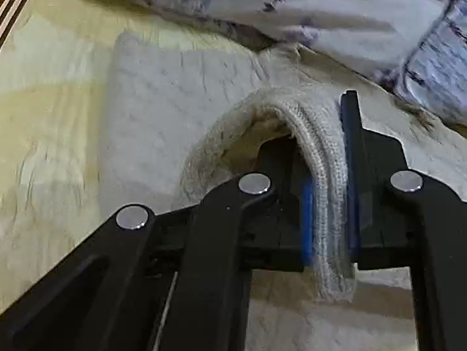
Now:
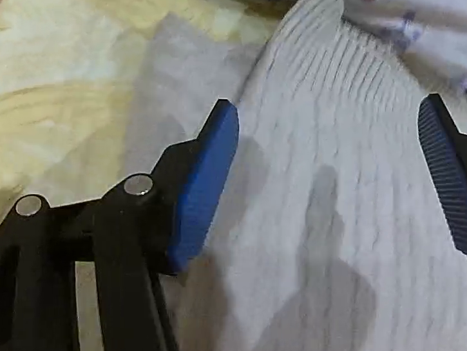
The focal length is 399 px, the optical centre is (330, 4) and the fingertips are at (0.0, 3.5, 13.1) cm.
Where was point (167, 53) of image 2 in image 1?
[123, 54]
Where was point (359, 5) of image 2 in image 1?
[265, 16]
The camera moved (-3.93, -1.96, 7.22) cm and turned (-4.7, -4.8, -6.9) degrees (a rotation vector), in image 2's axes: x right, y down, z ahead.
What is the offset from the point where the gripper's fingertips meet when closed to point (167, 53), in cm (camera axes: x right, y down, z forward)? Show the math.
Same point in image 1: (123, 54)
Lens distortion: significant, but it mostly cancels in the depth
With the camera's turn undone = (123, 54) rotated by (4.7, 4.8, 6.9) degrees = (162, -2)
Parallax in y = -2 - 53 = -55 px
Pixels from centre = -2 - 4 = -6 px
Depth = (focal length * move down - pixels from centre * move ahead) / parallax = (399 * (-1.96) - (-6) * 7.22) / (-55) = (-782.04 - (-43.32)) / (-55) = -738.72 / (-55) = 13.4 cm
Right of the camera ~ -5.9 cm
Down from the camera ~ 1.8 cm
Offset = (right, down, depth) - fingertips = (-5.9, 1.8, 13.4) - (0.0, 3.5, 13.1) = (-5.9, -1.7, 0.3) cm
Is that point where the fingertips would close? no
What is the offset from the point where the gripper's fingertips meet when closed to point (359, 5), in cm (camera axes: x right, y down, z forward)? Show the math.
Same point in image 1: (265, 16)
Lens distortion: small
With the camera's turn undone = (265, 16) rotated by (4.7, 4.8, 6.9) degrees = (300, -22)
Parallax in x = 300 - 359 = -59 px
Pixels from centre = 300 - 330 = -30 px
Depth = (focal length * move right - pixels from centre * move ahead) / parallax = (399 * (-3.93) - (-30) * 7.22) / (-59) = (-1568.07 - (-216.6)) / (-59) = -1351.47 / (-59) = 22.9 cm
Right of the camera = (x - centre x) * depth / focal length = (359 - 330) * 22.9 / 399 = 1.7 cm
Down from the camera = (y - centre y) * depth / focal length = (5 - 4) * 22.9 / 399 = 0.1 cm
Offset = (right, down, depth) - fingertips = (1.7, 0.1, 22.9) - (0.0, 3.5, 13.1) = (1.7, -3.4, 9.8) cm
Is that point where the fingertips would close? no
